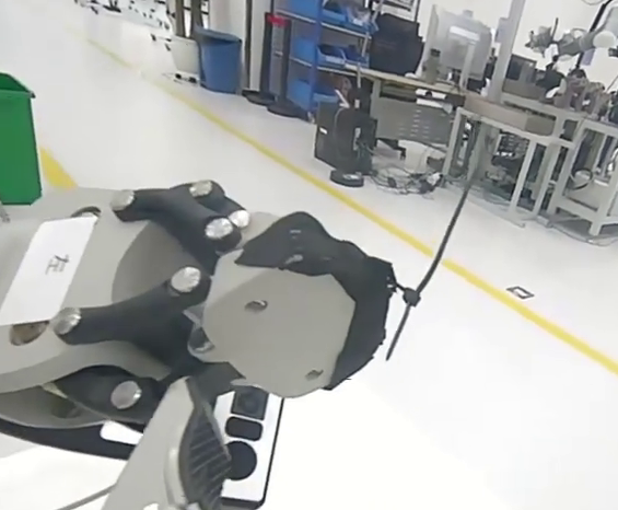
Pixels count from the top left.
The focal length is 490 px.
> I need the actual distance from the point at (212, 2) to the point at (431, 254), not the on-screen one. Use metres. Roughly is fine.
3.77 m
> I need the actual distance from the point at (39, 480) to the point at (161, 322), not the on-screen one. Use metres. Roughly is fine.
0.35 m
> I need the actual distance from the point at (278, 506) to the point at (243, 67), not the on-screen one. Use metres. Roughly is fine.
5.26 m
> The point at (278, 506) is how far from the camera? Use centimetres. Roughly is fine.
40 cm
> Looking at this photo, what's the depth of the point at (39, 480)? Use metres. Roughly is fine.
0.41 m
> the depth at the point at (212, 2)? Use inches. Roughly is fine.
214 in
